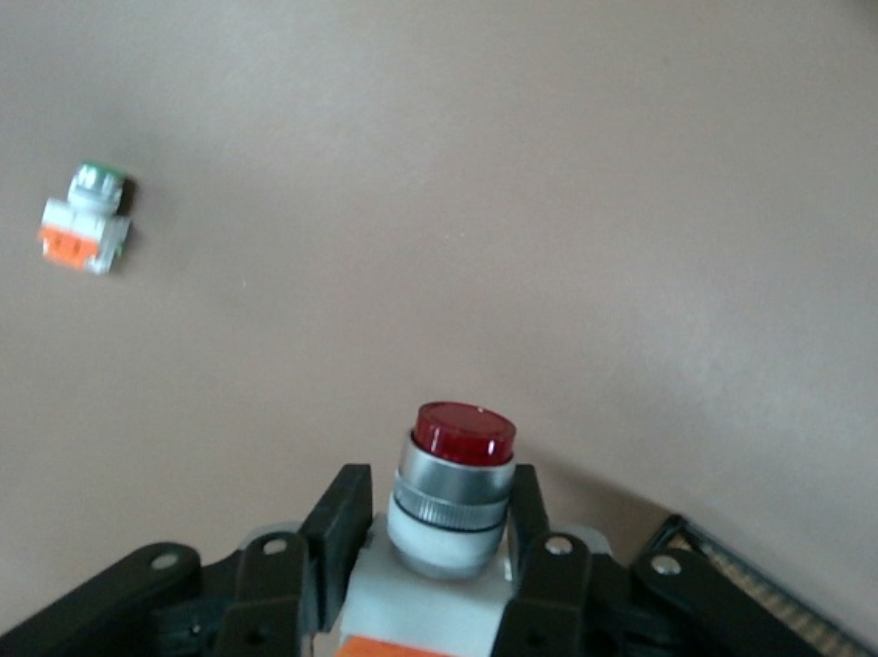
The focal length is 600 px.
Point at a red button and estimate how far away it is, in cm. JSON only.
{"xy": [461, 437], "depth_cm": 13.1}
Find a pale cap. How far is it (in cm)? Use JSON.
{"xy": [87, 220], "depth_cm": 36.3}
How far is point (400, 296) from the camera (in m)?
0.402
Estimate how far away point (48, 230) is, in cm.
36.2
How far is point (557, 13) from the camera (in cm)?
38.1
